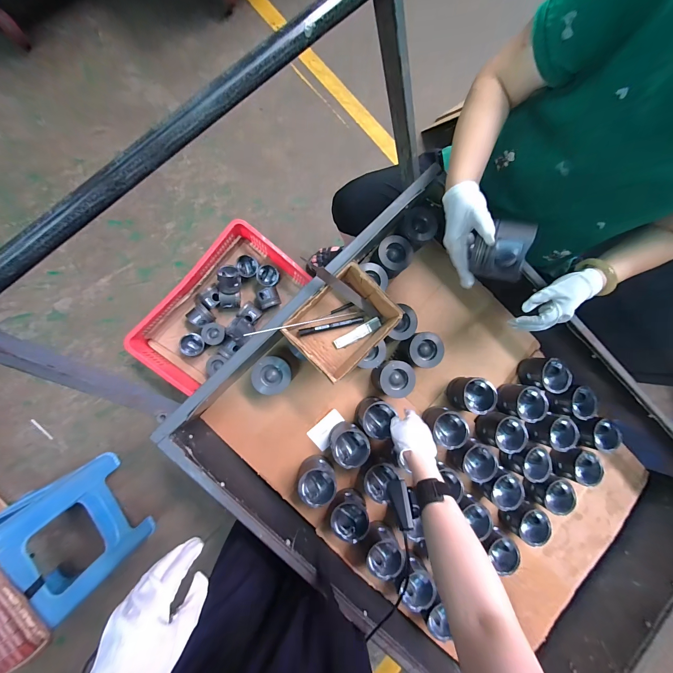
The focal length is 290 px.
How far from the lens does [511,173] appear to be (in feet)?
1.898

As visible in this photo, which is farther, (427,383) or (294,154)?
(294,154)

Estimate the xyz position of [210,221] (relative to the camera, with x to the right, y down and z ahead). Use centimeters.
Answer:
(-52.3, -47.8, 119.1)

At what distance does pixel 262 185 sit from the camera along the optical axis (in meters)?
1.199

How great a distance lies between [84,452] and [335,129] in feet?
5.386

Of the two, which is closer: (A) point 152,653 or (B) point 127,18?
(A) point 152,653

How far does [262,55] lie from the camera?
35.4cm

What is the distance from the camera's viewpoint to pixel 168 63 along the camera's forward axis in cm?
111.7

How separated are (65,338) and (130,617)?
3.908ft

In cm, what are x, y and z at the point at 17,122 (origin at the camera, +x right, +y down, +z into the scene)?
(-115.3, -77.2, 103.2)

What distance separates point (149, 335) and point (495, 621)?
116.6cm

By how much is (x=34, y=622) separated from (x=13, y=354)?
72.8 cm

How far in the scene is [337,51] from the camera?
132.9 cm

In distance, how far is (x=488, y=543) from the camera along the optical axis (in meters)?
0.663

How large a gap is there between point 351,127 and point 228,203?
61.4cm

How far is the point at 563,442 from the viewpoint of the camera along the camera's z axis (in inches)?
28.24

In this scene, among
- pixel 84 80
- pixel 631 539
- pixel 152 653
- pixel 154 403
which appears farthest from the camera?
pixel 84 80

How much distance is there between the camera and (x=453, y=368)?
2.431 ft

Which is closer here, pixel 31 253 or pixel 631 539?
pixel 31 253

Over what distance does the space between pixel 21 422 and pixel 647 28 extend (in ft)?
5.908

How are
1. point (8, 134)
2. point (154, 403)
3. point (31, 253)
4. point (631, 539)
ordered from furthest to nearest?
1. point (8, 134)
2. point (631, 539)
3. point (154, 403)
4. point (31, 253)

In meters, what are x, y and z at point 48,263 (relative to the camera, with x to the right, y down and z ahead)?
(-1.066, -0.271, 1.057)

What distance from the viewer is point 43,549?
3.293 feet
